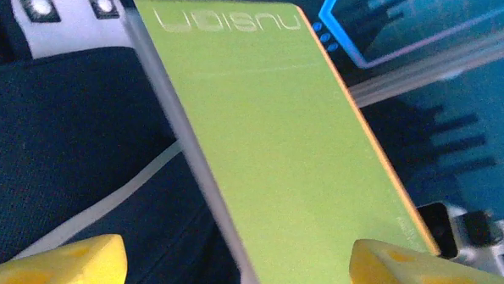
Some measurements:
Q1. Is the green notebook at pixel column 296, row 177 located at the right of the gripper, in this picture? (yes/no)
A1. Yes.

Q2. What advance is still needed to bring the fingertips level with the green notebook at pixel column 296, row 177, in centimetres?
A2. 7.2 cm.

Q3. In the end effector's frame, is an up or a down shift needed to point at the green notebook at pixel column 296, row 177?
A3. Down.

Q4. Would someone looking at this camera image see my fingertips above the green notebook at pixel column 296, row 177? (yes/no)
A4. No.

